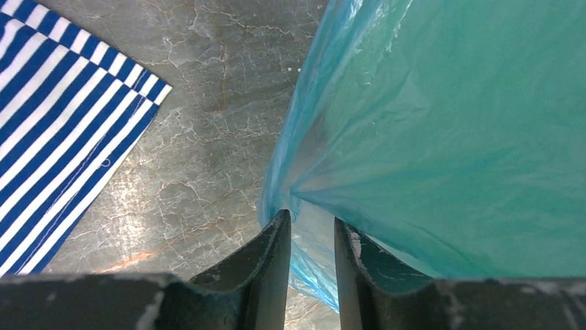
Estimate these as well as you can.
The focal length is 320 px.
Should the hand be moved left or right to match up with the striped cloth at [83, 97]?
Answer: That's left.
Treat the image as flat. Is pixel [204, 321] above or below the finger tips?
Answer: Pixel [204, 321] appears below the finger tips in the image.
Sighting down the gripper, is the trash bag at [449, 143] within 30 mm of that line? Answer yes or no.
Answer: No
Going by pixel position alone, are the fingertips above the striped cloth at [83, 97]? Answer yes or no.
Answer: No.
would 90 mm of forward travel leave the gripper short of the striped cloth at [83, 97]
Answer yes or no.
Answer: No
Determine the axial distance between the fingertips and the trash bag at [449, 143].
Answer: About 53 mm.
